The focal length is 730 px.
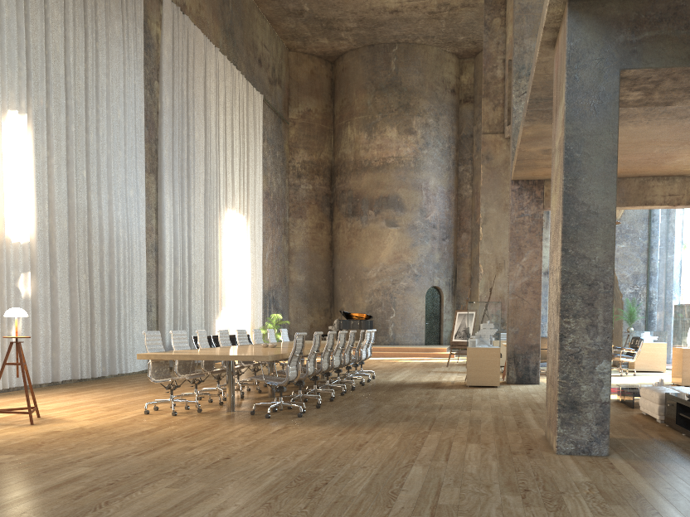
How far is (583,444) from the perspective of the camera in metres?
6.10

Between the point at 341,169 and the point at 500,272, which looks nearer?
the point at 500,272

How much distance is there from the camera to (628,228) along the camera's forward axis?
777 inches

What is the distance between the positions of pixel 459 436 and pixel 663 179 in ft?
28.0

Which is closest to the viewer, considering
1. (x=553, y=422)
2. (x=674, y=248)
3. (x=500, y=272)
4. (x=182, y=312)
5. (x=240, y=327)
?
(x=553, y=422)

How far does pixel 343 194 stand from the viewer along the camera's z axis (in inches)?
1151

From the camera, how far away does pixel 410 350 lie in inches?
995

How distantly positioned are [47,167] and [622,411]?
10.1 metres

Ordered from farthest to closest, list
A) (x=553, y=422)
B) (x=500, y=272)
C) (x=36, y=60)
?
(x=500, y=272) > (x=36, y=60) > (x=553, y=422)

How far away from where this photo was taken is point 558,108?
6.93m

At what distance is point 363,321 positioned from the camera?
26.4m

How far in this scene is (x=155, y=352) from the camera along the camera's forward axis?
8.94 metres

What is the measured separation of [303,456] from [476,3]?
22039 mm

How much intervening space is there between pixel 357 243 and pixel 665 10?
22.3m

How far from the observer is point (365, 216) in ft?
93.1

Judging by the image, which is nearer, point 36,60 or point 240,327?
point 36,60

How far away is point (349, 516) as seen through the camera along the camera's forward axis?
4.07 m

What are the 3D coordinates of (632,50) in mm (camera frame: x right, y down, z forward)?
(2391, -1711, 6339)

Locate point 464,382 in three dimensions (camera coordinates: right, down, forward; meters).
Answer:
(2.34, 2.41, 14.07)

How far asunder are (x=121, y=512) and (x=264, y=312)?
2141 cm

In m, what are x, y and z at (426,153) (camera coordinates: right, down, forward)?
(3.09, -3.89, 28.38)

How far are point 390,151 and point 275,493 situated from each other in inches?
958

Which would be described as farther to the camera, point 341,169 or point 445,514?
point 341,169
